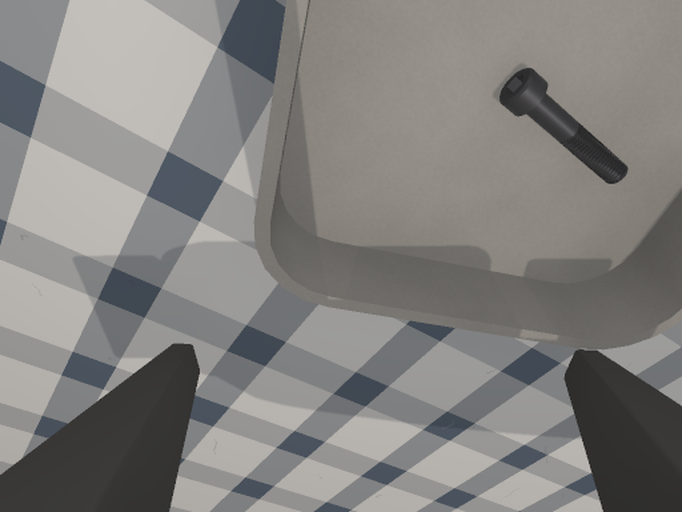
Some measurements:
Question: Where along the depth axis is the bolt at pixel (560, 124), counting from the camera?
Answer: about 104 mm

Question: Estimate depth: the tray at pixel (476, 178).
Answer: about 121 mm

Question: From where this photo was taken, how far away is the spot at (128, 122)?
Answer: about 113 mm

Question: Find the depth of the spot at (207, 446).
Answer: about 200 mm

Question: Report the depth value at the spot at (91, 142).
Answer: about 116 mm

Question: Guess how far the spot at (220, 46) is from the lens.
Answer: about 103 mm

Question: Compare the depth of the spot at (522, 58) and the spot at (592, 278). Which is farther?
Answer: the spot at (592, 278)

